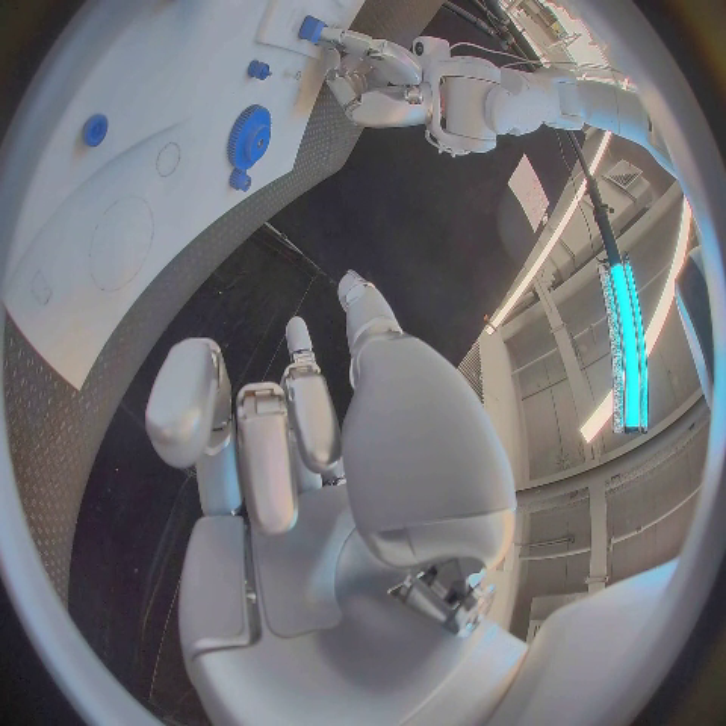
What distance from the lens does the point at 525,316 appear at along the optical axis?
253.5 cm

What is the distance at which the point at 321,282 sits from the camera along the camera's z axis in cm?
98.0

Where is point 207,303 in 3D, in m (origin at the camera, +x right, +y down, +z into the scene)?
(-0.568, -0.179, 0.651)

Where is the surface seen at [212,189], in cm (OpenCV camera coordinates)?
(-15.2, -14.5, 15.5)

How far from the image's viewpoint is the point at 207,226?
7.19 inches

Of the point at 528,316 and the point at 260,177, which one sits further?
the point at 528,316

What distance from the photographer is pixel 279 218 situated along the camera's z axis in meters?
0.85

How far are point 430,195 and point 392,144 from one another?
25.4cm

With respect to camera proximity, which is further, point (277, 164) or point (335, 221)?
point (335, 221)

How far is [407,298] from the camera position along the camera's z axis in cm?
102.3

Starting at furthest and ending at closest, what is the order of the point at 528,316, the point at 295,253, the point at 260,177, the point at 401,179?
the point at 528,316 > the point at 295,253 > the point at 401,179 > the point at 260,177

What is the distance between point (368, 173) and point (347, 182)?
100 mm

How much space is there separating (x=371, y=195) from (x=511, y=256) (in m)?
0.79

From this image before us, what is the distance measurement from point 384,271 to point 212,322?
0.79 meters

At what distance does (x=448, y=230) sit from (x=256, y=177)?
2.998ft

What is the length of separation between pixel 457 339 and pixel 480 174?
28.68 inches

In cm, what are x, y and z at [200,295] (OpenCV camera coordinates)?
(-59.8, -20.3, 63.6)

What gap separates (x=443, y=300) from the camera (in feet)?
3.32

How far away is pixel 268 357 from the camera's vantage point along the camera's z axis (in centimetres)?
75.8

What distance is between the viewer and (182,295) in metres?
0.20

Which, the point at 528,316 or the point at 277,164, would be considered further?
the point at 528,316

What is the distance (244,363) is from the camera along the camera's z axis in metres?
0.70

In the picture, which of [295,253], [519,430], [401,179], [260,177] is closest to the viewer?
[260,177]
